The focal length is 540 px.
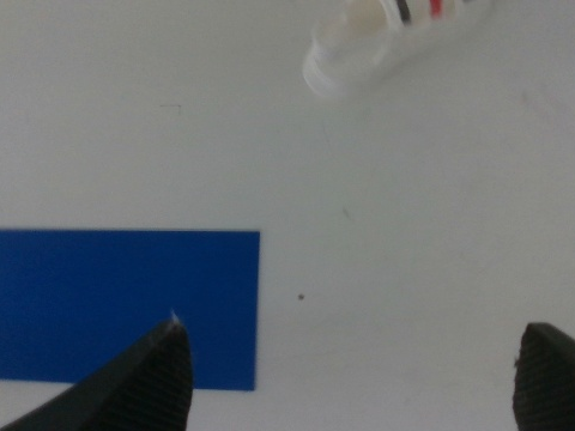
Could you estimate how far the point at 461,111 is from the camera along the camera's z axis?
1.104 ft

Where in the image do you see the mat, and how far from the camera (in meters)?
(121,304), 0.359 meters

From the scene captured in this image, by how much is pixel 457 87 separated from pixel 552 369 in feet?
0.89

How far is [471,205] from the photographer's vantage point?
1.064ft

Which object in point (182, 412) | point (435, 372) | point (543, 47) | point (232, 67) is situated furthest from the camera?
point (232, 67)

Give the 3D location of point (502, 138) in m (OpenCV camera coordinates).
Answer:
(0.132, -0.048, 0.328)

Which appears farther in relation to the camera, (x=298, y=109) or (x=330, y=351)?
(x=298, y=109)

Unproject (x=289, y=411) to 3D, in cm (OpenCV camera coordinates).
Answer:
(0.1, 11.7, 32.3)

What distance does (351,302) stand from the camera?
328 mm

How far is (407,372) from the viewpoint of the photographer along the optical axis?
31.4cm

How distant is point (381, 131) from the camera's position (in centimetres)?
34.5

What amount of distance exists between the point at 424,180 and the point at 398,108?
0.166 feet

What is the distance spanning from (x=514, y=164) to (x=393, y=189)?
7.4 cm

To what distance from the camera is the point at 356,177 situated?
342 mm

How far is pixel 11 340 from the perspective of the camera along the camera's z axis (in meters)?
0.37

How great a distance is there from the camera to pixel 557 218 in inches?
12.30

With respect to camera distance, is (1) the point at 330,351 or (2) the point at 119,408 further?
(1) the point at 330,351

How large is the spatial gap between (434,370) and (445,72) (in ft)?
0.61

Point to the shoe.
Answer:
[389, 37]
